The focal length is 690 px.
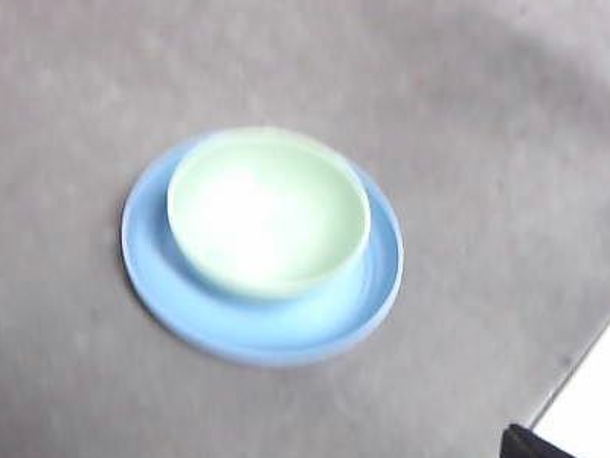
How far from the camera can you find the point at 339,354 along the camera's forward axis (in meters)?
0.468

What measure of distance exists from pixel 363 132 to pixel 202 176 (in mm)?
176

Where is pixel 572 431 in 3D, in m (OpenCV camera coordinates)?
(0.176, 0.134, 0.466)

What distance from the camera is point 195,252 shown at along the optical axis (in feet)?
1.437

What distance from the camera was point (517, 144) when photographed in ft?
2.056

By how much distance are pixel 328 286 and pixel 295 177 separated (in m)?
0.084

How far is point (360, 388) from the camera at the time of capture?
45.6 centimetres

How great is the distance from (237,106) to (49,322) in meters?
0.253

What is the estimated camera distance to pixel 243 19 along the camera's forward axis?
2.191ft

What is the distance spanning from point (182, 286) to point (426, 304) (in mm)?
177

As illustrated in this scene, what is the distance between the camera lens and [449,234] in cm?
55.1

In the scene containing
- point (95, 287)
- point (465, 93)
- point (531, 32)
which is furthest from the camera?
point (531, 32)

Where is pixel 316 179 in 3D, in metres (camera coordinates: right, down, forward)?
(0.008, -0.035, 0.504)

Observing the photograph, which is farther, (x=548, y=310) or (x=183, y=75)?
(x=183, y=75)

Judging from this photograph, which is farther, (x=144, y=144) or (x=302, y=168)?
(x=144, y=144)

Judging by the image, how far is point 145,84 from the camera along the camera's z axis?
1.946ft

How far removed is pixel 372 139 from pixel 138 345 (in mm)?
275

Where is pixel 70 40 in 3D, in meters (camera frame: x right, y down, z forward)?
(-0.206, -0.166, 0.610)

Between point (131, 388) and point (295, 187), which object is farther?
point (295, 187)

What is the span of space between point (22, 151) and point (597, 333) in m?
0.449

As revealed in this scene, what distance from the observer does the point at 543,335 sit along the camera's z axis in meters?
0.509

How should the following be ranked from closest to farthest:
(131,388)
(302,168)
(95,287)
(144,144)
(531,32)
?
1. (131,388)
2. (95,287)
3. (302,168)
4. (144,144)
5. (531,32)

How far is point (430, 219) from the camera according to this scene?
21.96 inches
